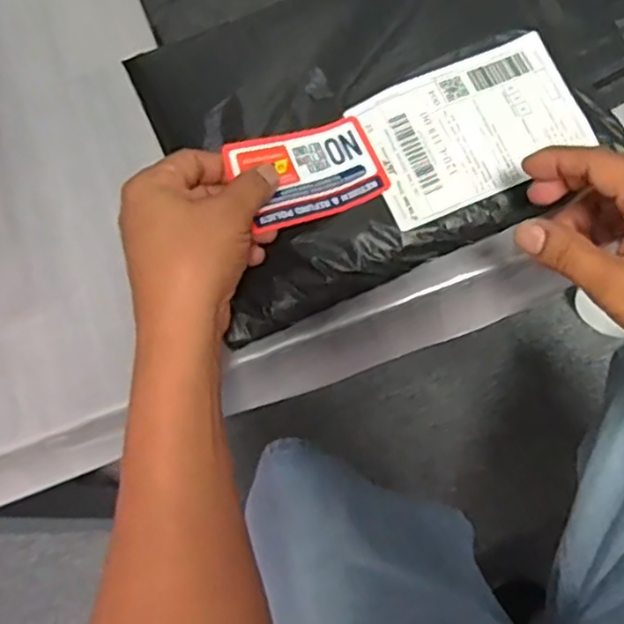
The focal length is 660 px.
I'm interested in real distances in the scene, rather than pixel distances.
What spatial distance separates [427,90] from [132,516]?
1.050 ft

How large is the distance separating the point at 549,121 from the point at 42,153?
0.372 meters

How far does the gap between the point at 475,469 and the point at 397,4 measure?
761 mm

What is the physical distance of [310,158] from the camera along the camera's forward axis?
0.439m

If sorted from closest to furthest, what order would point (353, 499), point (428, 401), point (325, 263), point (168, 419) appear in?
point (168, 419) < point (325, 263) < point (353, 499) < point (428, 401)

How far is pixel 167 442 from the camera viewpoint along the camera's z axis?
33.5cm

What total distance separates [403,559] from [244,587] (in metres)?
0.231

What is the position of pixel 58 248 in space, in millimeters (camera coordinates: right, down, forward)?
(-174, -44, 496)

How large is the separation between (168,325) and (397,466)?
2.415 feet

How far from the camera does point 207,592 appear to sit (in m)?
0.330

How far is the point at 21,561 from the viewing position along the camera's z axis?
106.4 centimetres

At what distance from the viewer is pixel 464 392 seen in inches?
41.34

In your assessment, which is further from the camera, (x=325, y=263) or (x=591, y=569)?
(x=591, y=569)

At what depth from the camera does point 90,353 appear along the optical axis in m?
0.464

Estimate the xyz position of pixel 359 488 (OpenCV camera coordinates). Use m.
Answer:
(0.045, 0.159, 0.592)

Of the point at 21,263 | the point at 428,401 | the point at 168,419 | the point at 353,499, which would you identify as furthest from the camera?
the point at 428,401

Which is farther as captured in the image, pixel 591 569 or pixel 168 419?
pixel 591 569

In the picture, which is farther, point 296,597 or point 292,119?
point 296,597

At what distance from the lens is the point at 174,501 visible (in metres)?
0.333

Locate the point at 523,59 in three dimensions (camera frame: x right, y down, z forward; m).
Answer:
(0.149, -0.176, 0.446)

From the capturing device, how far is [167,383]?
34.0 centimetres

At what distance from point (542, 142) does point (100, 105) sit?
0.331 m

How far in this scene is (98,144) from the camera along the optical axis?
1.711 ft
